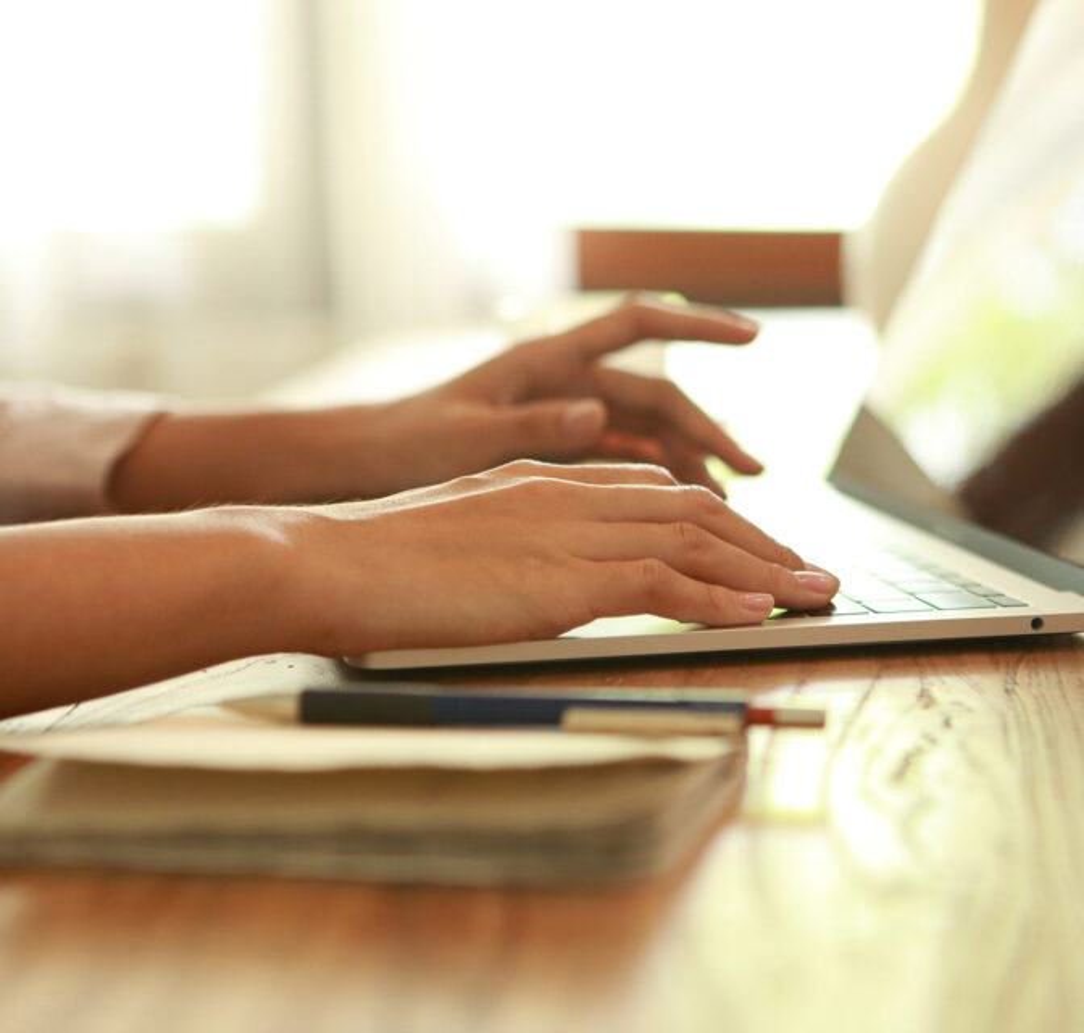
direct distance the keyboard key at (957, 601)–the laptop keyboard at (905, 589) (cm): 2
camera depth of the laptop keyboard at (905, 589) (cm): 71
